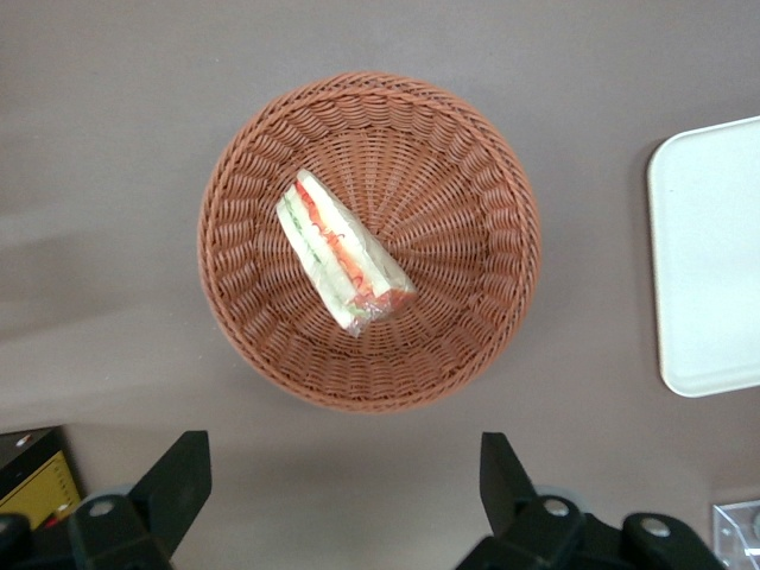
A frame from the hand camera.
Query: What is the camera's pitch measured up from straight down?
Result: 13 degrees
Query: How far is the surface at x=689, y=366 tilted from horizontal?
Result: 1 degree
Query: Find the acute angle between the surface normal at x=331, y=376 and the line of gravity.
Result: 57 degrees
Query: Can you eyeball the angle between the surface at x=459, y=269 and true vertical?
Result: 86 degrees
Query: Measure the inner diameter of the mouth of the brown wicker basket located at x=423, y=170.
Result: 0.27m
